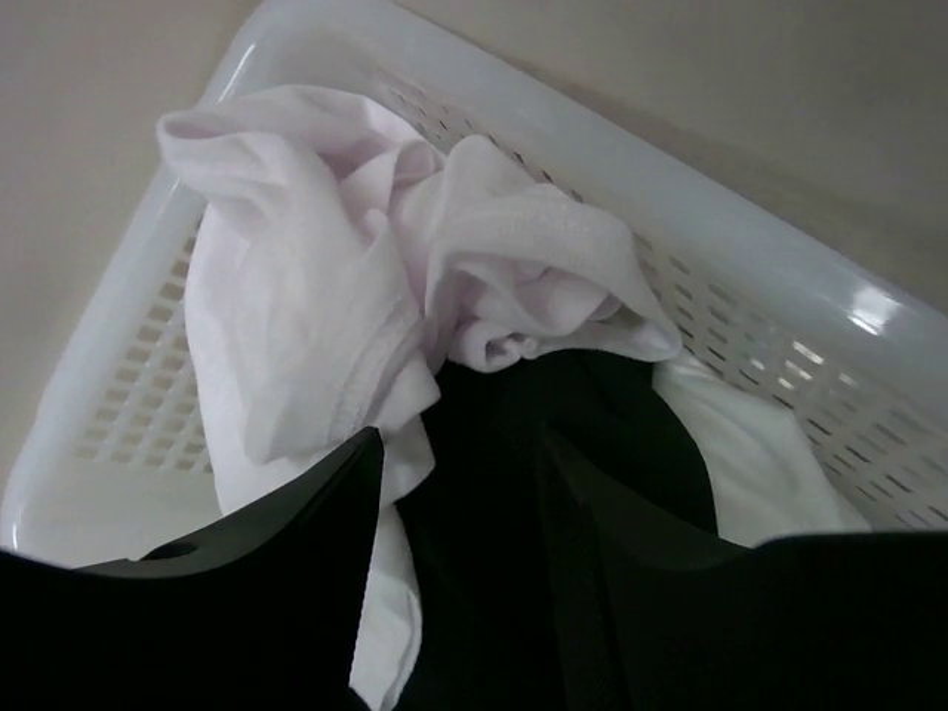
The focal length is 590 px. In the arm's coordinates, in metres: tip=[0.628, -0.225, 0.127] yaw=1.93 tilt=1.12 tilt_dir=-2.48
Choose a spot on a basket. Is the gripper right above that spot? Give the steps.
Basket: at (831, 289)
Going straight down, the gripper lands at: (504, 438)
Gap right in the picture ≈ 0.086 m
Gap up in the picture ≈ 0.023 m
Picture right, in the arm's axes = (cos(yaw), sin(yaw)) = (cos(1.93), sin(1.93)) = (-0.352, 0.936)
Picture up, in the arm's axes = (-sin(yaw), cos(yaw)) = (-0.936, -0.352)
Move = gap right × picture right + gap up × picture up = 0.086 × (-0.352, 0.936) + 0.023 × (-0.936, -0.352) = (-0.052, 0.072) m
New position = tip + move = (0.628, -0.225) + (-0.052, 0.072) = (0.576, -0.153) m
Distance to move = √((-0.052)² + 0.072²) = 0.089 m
Lined up (within 0.02 m)? 0.089 ≥ 0.02, so no
